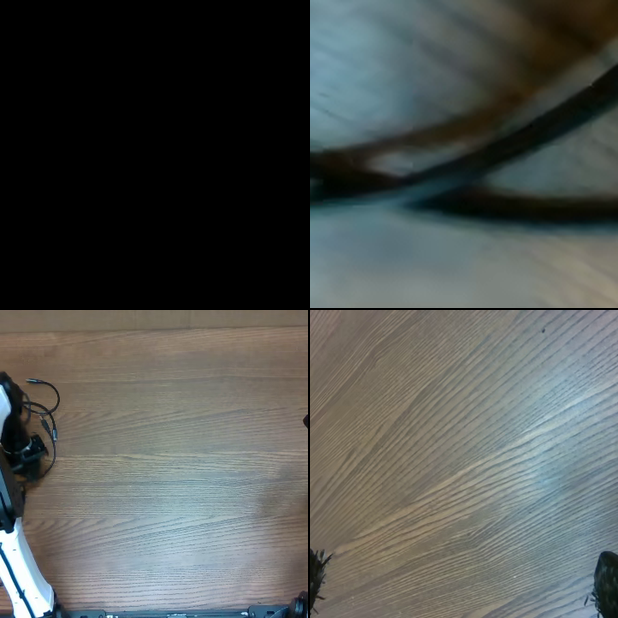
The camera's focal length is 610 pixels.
* **foreground pick, the spot at pixel <570, 77> vs the spot at pixel <437, 301>:** the spot at pixel <570, 77>
* **the spot at pixel <385, 92> range from camera:** 8.7 centimeters
* **d(the spot at pixel <385, 92>, the spot at pixel <338, 172>):** 2.0 centimeters
